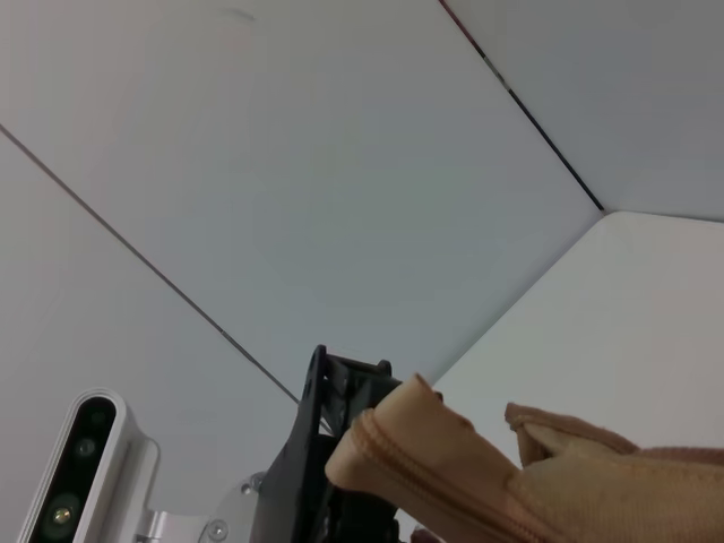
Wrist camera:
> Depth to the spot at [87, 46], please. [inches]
24.7 in
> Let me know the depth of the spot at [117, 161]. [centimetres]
65.0 cm
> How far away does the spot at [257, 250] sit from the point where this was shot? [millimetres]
698 mm
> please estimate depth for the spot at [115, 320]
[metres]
0.674 m
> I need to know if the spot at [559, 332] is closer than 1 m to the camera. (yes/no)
yes
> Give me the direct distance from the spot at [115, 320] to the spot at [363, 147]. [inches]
11.9 in
